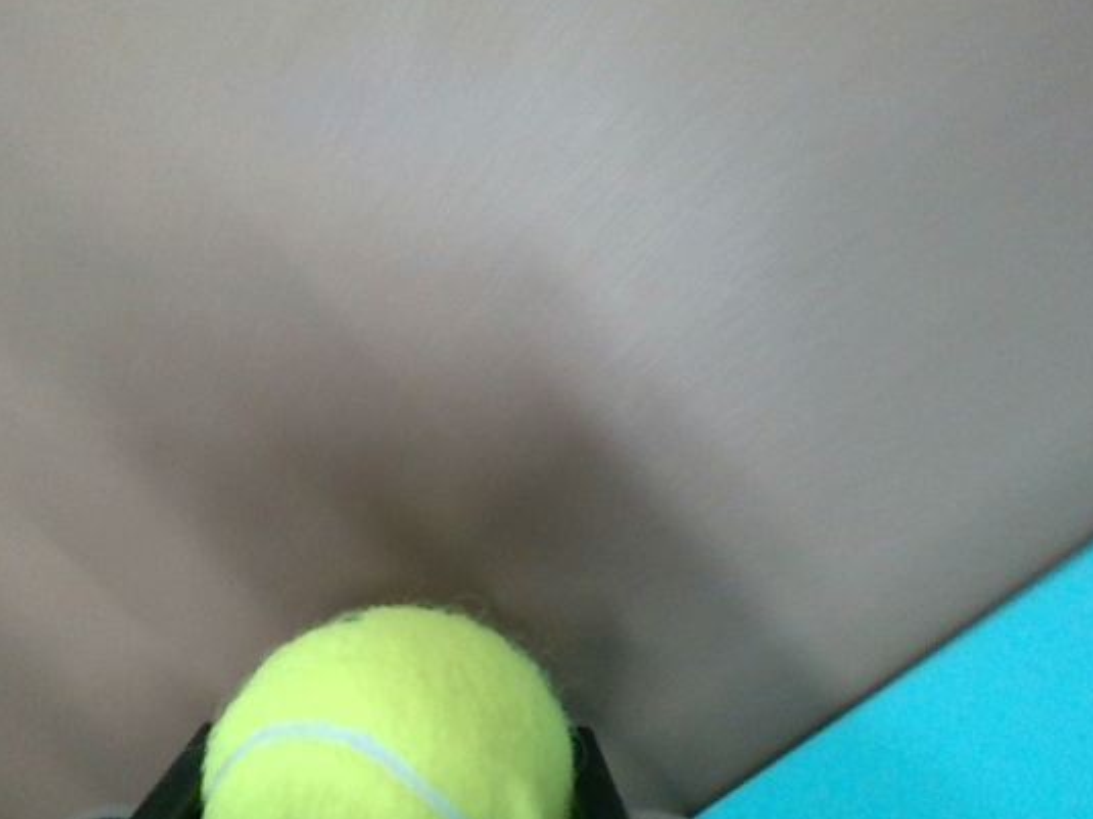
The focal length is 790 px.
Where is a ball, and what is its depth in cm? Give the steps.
Location: (389, 785)
Opposite edges: (203, 785), (573, 785)
Apparent span = 573 - 203 = 370 px
True span ≈ 6.2 cm
Distance = focal length × true span / apparent span = 790 × 6.2 / 370 = 13.2 cm
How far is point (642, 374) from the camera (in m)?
0.18
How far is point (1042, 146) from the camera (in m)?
0.16
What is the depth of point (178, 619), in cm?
19.4
